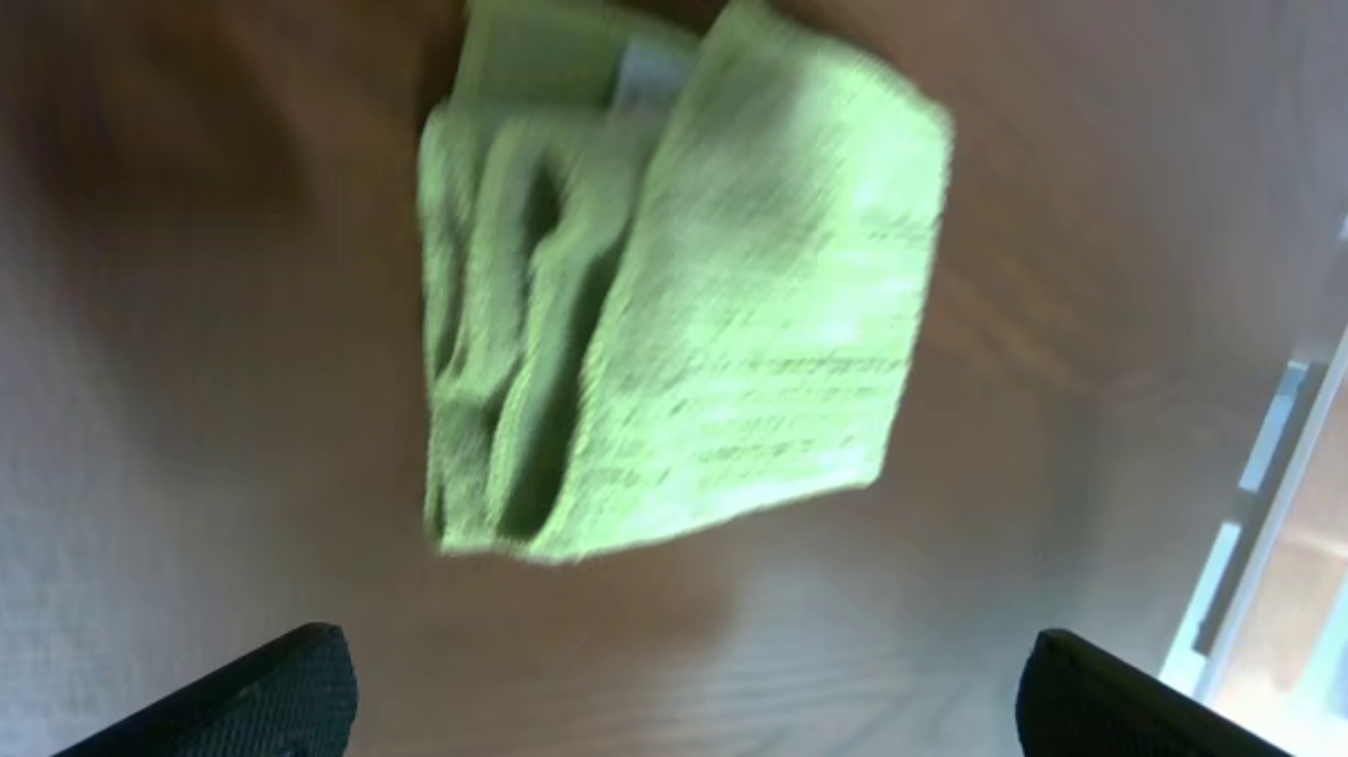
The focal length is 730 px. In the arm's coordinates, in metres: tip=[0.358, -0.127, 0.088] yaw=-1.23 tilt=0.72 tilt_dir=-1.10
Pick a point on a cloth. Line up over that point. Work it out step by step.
Cloth: at (681, 248)
Where the gripper would land: (384, 429)
Offset right in the picture ≈ 0.047 m
Offset up in the picture ≈ 0.043 m
Picture right, in the arm's axes = (cos(yaw), sin(yaw)) = (cos(-1.23), sin(-1.23)) = (0.334, -0.942)
Picture up, in the arm's axes = (-sin(yaw), cos(yaw)) = (0.942, 0.334)
Move = offset right × picture right + offset up × picture up = 0.047 × (0.334, -0.942) + 0.043 × (0.942, 0.334) = (0.056, -0.030) m
New position = tip + move = (0.358, -0.127) + (0.056, -0.030) = (0.414, -0.157) m
Length of the move = √(0.056² + (-0.030)²) = 0.064 m
Lined up before moving (within 0.02 m)? 0.064 ≥ 0.02, so no
